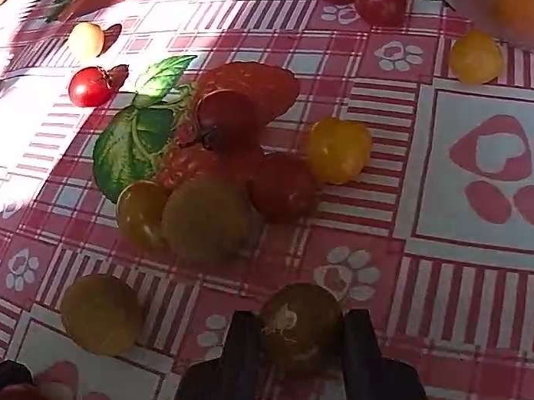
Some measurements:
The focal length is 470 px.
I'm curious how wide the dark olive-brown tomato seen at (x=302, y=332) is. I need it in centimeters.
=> I'd put it at 2.0 cm.
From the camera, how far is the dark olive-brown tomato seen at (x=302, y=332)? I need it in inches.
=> Roughly 4.5 in from the viewpoint.
